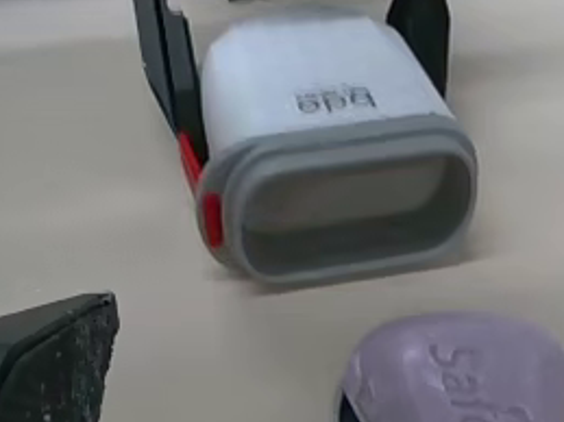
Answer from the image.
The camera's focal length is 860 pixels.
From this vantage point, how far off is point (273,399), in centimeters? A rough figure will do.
About 20 cm.
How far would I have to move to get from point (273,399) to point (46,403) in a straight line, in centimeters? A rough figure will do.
About 12 cm.
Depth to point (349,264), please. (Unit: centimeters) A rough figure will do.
About 22 cm.
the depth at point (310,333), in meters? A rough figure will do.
About 0.21 m.
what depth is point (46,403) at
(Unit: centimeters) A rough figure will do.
About 8 cm.
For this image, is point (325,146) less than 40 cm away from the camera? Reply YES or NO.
YES.
